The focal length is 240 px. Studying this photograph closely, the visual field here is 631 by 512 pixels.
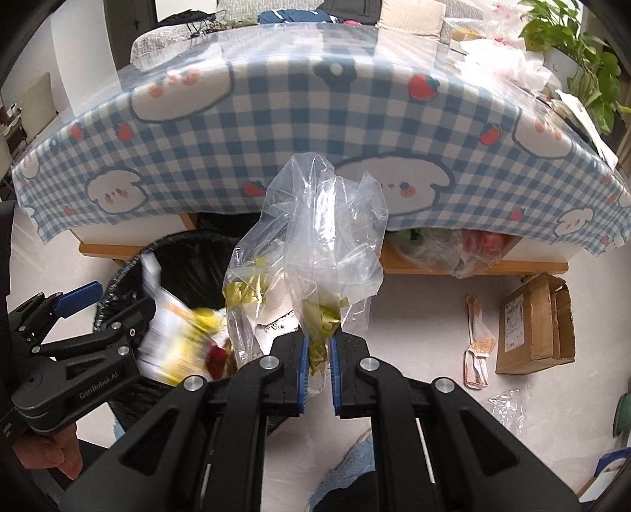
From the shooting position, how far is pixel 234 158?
7.95 inches

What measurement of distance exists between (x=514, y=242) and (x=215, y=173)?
497 millimetres

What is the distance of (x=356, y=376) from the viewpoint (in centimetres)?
7.3

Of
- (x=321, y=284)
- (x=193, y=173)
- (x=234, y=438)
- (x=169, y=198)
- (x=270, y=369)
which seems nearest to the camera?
(x=234, y=438)

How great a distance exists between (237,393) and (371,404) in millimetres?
40

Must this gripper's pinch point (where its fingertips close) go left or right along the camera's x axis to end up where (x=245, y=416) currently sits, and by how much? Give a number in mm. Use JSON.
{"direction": "left", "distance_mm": 21}

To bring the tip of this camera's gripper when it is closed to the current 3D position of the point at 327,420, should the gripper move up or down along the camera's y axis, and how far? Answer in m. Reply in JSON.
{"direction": "down", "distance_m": 0.287}

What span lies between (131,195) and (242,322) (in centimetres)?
25.5

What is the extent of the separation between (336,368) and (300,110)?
0.173 metres

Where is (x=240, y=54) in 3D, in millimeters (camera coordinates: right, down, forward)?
(-65, -163, 138)

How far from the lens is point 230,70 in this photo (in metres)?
0.129

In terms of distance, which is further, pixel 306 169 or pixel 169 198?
pixel 169 198

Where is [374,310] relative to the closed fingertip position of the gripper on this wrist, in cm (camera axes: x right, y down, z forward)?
(11.5, 8.1, 38.4)

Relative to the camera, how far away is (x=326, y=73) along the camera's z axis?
0.134m

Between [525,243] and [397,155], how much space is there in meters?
0.368

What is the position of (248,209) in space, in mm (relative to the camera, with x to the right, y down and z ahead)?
(-85, -55, 271)

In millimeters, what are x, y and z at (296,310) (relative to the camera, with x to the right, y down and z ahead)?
(-11, 23, 103)

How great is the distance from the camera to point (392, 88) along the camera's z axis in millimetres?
140

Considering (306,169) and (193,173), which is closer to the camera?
(306,169)

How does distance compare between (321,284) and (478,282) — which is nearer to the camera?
(321,284)

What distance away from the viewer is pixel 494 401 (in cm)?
39.2

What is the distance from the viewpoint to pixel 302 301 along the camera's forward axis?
100 millimetres

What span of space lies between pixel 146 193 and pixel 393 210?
0.293m

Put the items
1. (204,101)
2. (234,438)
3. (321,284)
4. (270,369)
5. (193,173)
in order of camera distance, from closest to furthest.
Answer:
(234,438)
(270,369)
(321,284)
(204,101)
(193,173)

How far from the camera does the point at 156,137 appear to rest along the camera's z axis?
16.9 centimetres

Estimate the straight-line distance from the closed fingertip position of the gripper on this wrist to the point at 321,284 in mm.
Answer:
42

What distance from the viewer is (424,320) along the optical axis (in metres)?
0.502
